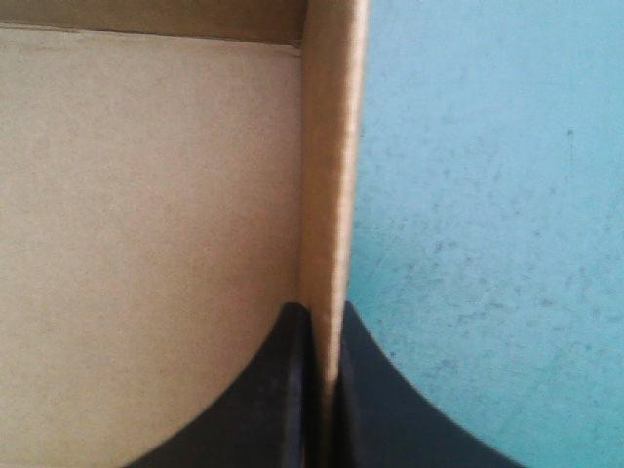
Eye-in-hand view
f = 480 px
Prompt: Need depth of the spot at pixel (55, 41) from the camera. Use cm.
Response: 17.8 centimeters

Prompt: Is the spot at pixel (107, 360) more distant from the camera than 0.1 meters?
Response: Yes

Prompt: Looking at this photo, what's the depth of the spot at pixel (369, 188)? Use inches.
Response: 7.7 inches

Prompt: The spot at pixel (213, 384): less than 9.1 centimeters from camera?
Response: No

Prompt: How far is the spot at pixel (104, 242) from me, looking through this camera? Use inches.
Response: 7.3 inches

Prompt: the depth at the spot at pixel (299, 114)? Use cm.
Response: 18.5 centimeters

